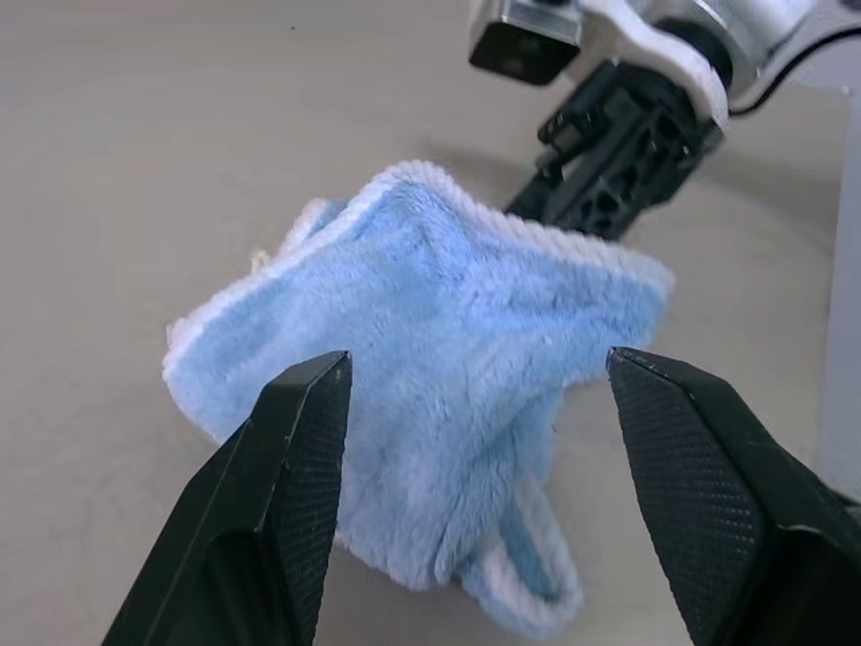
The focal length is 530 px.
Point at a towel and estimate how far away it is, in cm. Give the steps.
Location: (471, 310)
Endpoints: (343, 543), (486, 208)
Size in pixels = √((486 - 343)² + (543 - 208)²) = 364 px
Physical size ≈ 10.5 cm
Depth = focal length · physical size / size in pixels = 530 · 10.5 / 364 = 15.3 cm
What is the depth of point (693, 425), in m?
0.07
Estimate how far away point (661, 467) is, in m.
0.08
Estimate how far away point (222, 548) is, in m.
0.06
